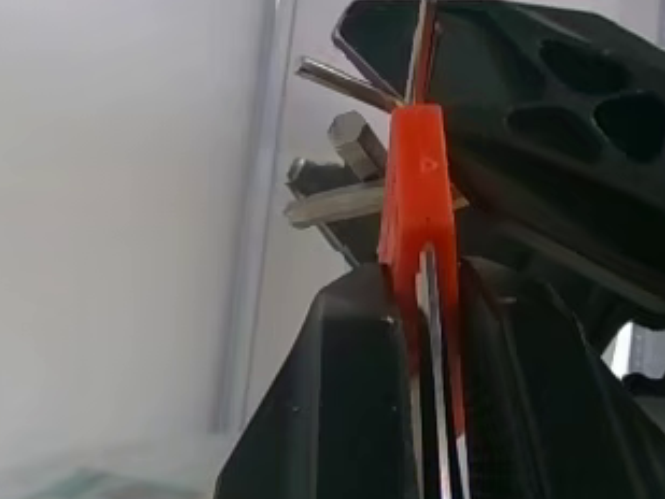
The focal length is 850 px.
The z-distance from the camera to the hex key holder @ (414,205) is 8.6cm.
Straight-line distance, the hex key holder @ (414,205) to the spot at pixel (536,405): 2.6cm.
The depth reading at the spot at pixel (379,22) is 11.0cm.
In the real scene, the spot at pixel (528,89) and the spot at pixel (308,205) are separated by 3.1cm, point to point.
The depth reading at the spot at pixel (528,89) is 9.8cm.
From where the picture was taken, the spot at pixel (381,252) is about 9.6cm away.
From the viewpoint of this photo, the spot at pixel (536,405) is 6.8cm away.
